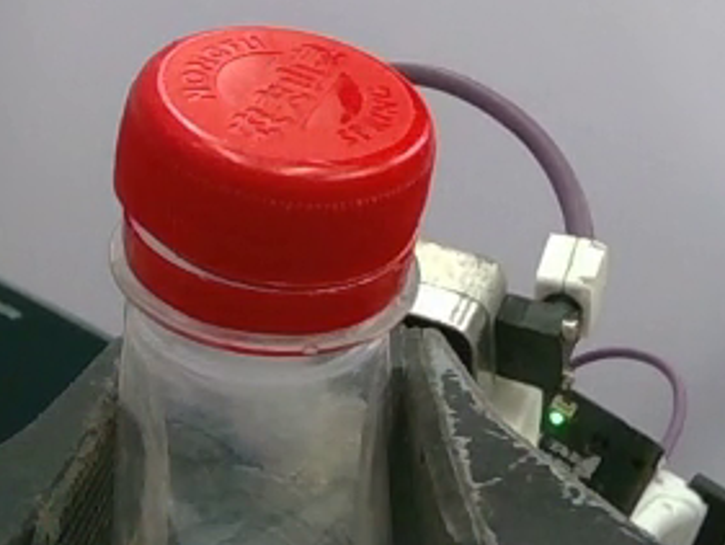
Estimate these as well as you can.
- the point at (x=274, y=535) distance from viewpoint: 130mm
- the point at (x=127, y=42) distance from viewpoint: 896mm
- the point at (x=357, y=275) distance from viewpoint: 109mm
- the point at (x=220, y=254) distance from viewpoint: 106mm
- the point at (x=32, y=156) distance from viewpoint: 919mm
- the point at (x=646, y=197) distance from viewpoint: 843mm
